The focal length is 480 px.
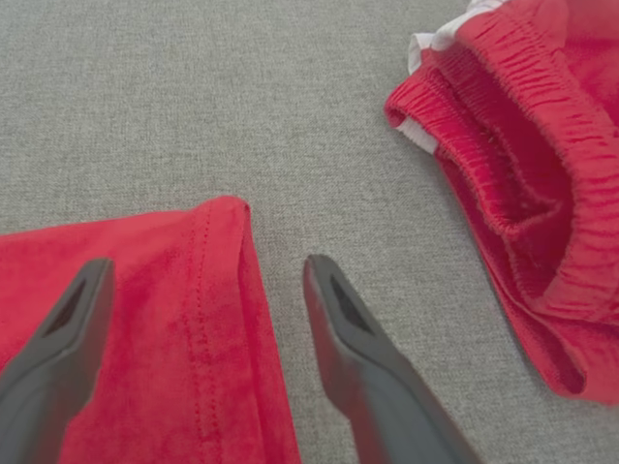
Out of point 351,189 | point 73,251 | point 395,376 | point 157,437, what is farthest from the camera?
point 351,189

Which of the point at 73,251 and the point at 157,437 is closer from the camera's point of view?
the point at 157,437

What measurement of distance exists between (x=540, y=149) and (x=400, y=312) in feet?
0.220

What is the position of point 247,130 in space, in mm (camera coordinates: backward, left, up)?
(-191, 25, 40)

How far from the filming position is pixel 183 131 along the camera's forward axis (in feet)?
0.608

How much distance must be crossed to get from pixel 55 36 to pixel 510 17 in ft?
0.610

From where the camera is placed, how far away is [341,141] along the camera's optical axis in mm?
195

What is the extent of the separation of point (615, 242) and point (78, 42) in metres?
0.215

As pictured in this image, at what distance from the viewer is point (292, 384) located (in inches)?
5.48

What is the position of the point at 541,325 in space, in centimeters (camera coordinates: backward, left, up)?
(-15.8, -6.9, -2.9)

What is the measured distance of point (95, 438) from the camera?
0.384ft

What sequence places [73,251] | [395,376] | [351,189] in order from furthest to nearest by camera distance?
[351,189], [73,251], [395,376]

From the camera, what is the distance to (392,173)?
0.190 m

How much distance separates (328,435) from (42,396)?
8.8 centimetres

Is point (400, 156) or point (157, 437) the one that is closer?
point (157, 437)

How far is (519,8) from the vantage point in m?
0.160

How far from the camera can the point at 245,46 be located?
0.221 metres

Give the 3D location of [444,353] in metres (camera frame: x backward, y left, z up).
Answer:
(-0.154, -0.041, -0.037)

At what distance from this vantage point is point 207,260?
140 mm

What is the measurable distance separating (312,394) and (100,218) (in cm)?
9.2

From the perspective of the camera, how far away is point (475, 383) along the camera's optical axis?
0.495ft

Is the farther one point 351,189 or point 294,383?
point 351,189

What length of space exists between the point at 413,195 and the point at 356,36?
0.312 ft
